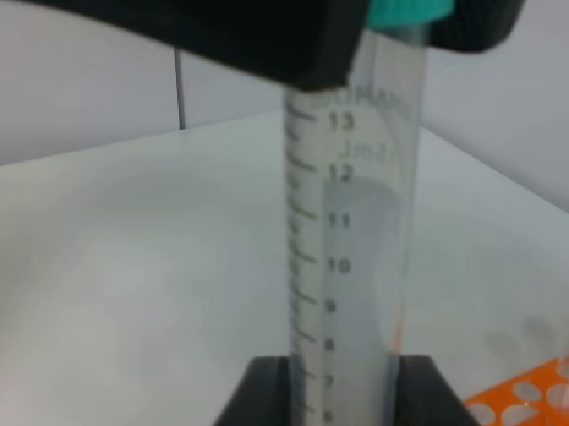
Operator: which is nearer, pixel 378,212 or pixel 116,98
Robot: pixel 378,212
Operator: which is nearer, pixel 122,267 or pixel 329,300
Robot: pixel 329,300
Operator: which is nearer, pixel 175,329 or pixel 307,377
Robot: pixel 307,377
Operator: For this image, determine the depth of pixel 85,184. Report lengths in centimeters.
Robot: 71.3
